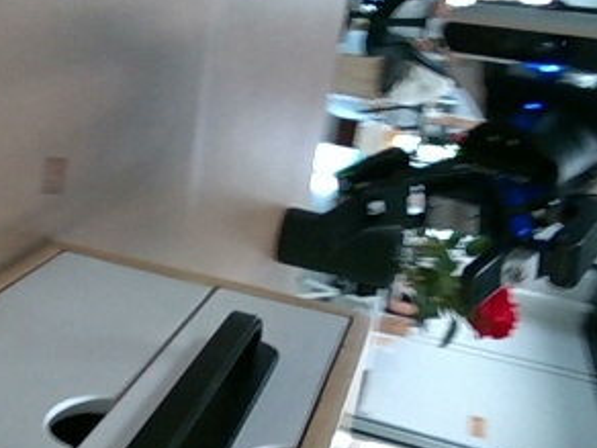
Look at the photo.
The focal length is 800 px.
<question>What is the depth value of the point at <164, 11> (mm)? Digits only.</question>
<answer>613</answer>
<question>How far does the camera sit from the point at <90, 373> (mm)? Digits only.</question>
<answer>357</answer>
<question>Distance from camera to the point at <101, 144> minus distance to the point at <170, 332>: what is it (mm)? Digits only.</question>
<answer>134</answer>
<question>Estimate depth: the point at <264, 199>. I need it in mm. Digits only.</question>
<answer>1153</answer>
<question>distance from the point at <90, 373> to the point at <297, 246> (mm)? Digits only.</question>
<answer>939</answer>
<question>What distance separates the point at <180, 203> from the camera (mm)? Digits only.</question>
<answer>758</answer>
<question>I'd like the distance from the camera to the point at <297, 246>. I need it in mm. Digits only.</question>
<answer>1291</answer>
